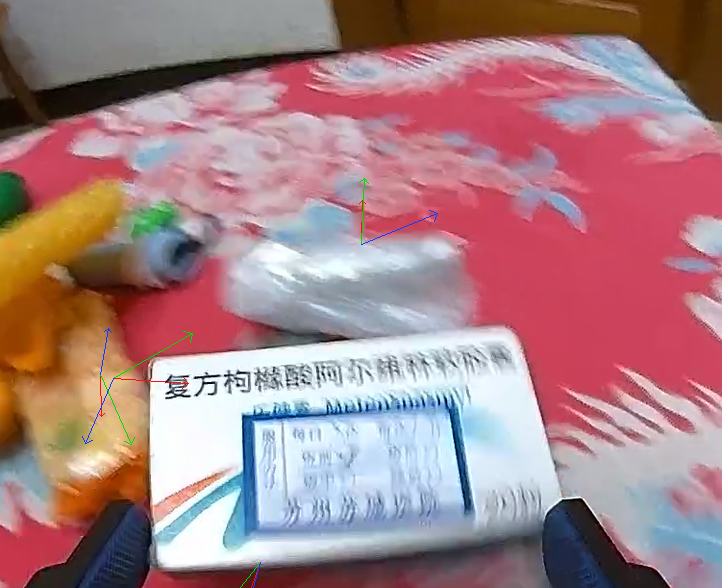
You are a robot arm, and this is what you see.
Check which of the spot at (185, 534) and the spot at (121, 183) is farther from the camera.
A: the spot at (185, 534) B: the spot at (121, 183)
B
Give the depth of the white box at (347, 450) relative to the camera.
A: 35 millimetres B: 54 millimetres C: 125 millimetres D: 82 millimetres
C
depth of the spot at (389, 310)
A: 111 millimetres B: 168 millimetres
B
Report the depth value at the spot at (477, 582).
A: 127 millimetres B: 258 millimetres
A
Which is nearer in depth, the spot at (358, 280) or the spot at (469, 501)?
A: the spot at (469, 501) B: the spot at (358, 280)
A
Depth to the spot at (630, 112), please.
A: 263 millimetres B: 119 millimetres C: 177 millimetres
A
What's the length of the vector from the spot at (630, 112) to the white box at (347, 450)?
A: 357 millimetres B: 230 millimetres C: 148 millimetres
B
